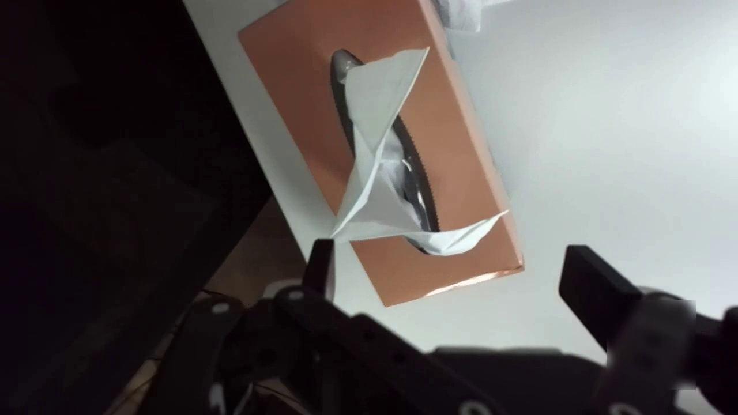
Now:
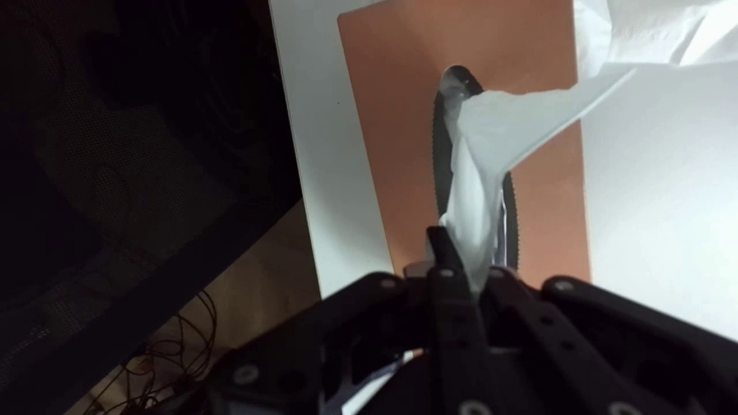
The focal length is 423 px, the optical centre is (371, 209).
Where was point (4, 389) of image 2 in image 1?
[66, 397]
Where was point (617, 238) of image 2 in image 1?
[539, 156]
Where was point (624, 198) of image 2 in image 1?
[534, 121]
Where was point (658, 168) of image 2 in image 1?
[554, 88]
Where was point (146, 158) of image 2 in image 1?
[132, 187]
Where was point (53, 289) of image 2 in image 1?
[83, 311]
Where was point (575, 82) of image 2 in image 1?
[430, 41]
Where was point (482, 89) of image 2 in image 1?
[362, 62]
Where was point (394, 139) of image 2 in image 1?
[310, 121]
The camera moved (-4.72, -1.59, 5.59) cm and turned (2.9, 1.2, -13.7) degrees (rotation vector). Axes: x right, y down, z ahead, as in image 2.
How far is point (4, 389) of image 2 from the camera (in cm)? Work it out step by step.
Same point in image 1: (66, 397)
Lens distortion: small
Corrected for the turn = (66, 397) rotated by (-2.9, -1.2, 13.7) degrees = (6, 344)
Parallax in y = 344 - 389 = -45 px
Pixels from centre = 344 - 209 = 135 px
Depth = (focal length * move down - pixels from centre * move ahead) / parallax = (423 * (-1.59) - 135 * 5.59) / (-45) = (-672.57 - 754.65) / (-45) = -1427.22 / (-45) = 31.7 cm
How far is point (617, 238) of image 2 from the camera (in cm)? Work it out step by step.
Same point in image 1: (539, 156)
Lens distortion: small
Corrected for the turn = (539, 156) rotated by (-2.9, -1.2, 13.7) degrees = (534, 217)
Parallax in x = 534 - 617 = -83 px
Pixels from centre = 534 - 371 = 163 px
Depth = (focal length * move right - pixels from centre * move ahead) / parallax = (423 * (-4.72) - 163 * 5.59) / (-83) = (-1996.56 - 911.17) / (-83) = -2907.73 / (-83) = 35.0 cm
